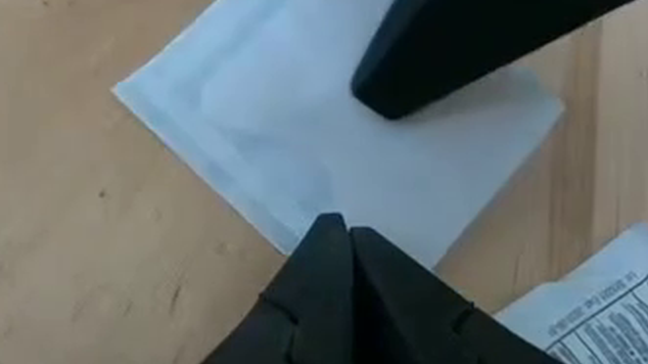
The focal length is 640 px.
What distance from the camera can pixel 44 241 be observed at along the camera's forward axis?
0.098 meters

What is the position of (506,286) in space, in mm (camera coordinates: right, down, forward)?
(35, 20, 125)

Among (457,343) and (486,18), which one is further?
(486,18)

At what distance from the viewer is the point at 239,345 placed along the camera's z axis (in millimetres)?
67

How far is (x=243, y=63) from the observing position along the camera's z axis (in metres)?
0.124

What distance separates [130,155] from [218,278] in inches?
1.03

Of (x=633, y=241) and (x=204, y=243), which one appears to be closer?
(x=204, y=243)

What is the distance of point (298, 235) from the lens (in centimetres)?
11.4

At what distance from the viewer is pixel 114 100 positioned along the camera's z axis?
0.366ft

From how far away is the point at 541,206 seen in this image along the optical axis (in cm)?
13.7

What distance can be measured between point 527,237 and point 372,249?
4.9cm

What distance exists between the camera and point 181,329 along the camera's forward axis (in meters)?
0.100

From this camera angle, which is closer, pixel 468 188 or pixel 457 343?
pixel 457 343

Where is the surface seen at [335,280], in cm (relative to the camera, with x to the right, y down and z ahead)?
(0.1, 1.3, 8.4)

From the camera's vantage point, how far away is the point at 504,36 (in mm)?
111

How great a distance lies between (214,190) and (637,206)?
3.80 inches
